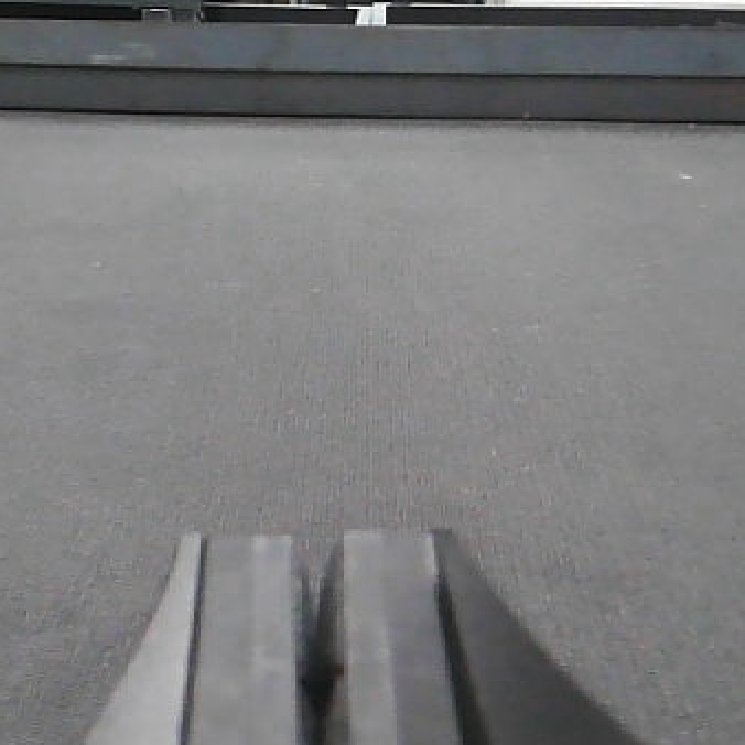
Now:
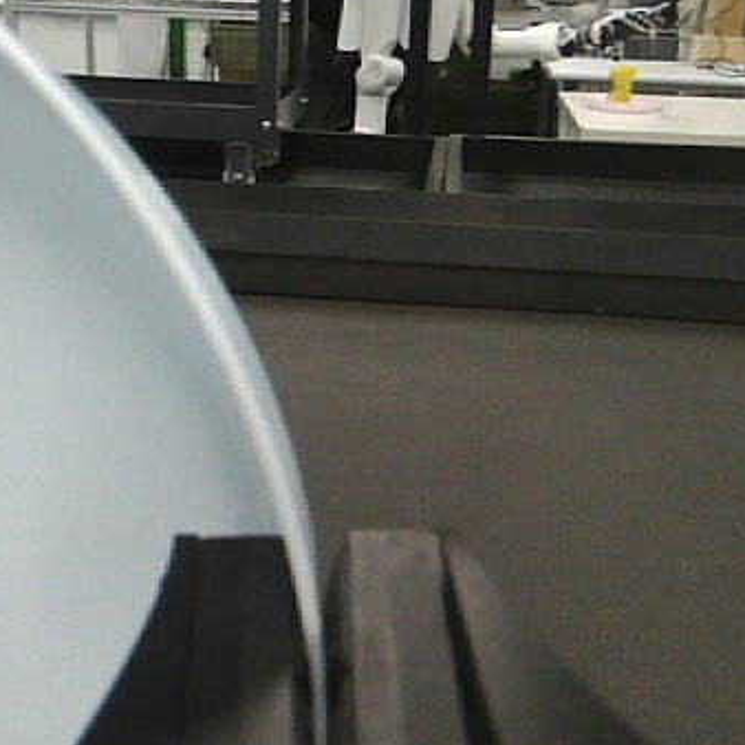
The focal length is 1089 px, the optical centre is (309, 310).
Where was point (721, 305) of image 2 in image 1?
[647, 103]
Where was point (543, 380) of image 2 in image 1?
[471, 167]
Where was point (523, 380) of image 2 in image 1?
[451, 168]
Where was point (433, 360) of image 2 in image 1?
[359, 156]
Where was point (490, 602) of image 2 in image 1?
on the gripper
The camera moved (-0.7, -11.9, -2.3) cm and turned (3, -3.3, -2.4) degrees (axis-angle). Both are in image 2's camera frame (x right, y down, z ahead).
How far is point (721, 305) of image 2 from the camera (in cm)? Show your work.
Match in image 1: (647, 103)
Lens distortion: small
Corrected for the turn = (647, 103) rotated by (-3, 3.3, 2.4) degrees = (721, 174)
Parallax in y = 174 − 305 = -131 px
Pixels from centre = 174 − 310 = -136 px
Depth = (focal length × move down − pixels from centre × move ahead) / parallax = (1089 × (-11.9) − (-136) × (-2.3)) / (-131) = (-12959.1 − 312.8) / (-131) = -13271.9 / (-131) = 101.3 cm
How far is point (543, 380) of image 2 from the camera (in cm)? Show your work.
Match in image 1: (471, 167)
Lens distortion: small
Corrected for the turn = (471, 167) rotated by (-3, 3.3, 2.4) degrees = (539, 232)
Parallax in y = 232 − 380 = -148 px
Pixels from centre = 232 − 310 = -78 px
Depth = (focal length × move down − pixels from centre × move ahead) / parallax = (1089 × (-11.9) − (-78) × (-2.3)) / (-148) = (-12959.1 − 179.4) / (-148) = -13138.5 / (-148) = 88.8 cm
